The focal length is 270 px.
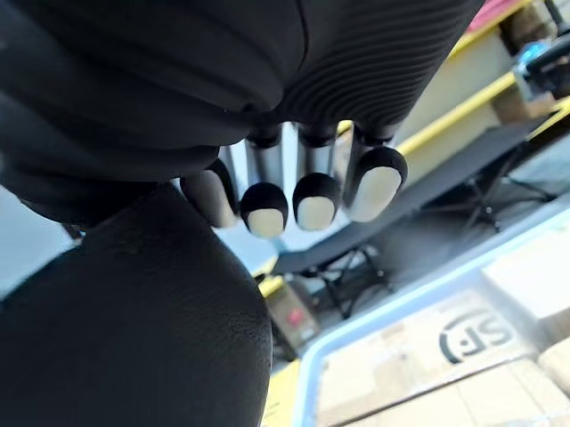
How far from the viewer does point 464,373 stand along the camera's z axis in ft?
0.93

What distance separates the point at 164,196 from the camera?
0.254 feet

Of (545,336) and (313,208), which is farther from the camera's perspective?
(545,336)

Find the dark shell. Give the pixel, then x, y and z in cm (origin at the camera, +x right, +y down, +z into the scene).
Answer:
[134, 311], at (-3.4, 2.0, 6.2)

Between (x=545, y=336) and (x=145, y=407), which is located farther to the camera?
(x=545, y=336)

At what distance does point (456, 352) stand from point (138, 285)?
0.37 meters

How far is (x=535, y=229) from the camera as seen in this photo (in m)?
0.40

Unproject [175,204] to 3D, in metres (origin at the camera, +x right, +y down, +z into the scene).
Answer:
(-0.032, -0.006, 0.080)

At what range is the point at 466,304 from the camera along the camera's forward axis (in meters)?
0.37

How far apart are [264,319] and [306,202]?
4.8 cm

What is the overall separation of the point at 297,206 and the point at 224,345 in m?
0.06

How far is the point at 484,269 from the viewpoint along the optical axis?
39.9cm

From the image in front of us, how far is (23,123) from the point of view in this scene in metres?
0.05

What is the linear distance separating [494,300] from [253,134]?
1.268ft

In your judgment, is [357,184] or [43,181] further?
[357,184]

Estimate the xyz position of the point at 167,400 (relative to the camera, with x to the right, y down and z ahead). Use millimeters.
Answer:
(-28, 42, 64)

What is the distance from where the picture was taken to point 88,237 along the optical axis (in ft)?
0.20

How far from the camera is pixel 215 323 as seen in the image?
7.7cm
